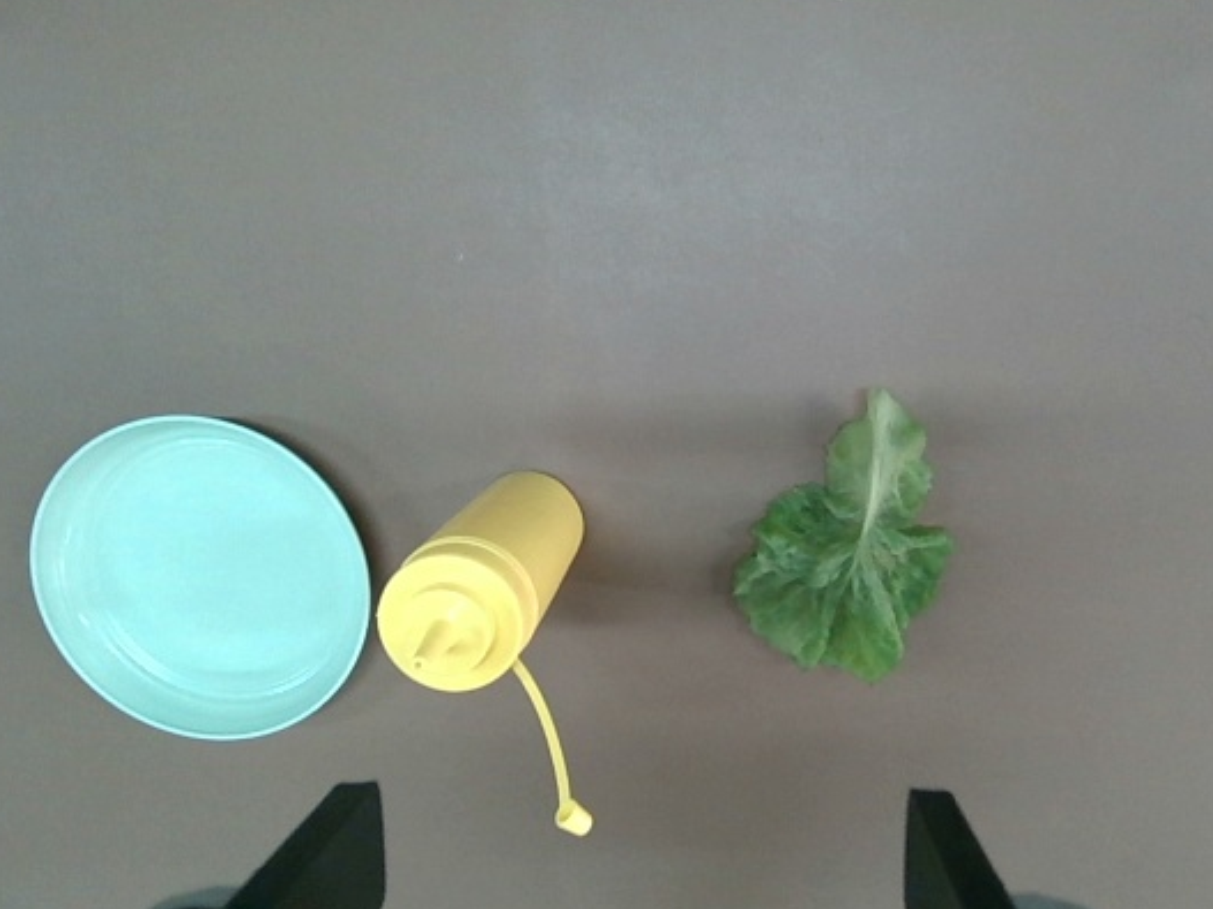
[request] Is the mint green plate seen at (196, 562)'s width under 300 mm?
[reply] yes
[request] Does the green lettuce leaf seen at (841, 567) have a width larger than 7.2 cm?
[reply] yes
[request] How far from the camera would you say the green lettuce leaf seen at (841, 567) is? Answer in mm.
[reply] 515 mm
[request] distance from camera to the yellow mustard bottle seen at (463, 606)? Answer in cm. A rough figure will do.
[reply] 36 cm
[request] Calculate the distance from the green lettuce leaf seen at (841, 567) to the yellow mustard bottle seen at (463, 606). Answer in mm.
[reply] 234 mm
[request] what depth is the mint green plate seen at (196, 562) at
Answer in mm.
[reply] 535 mm
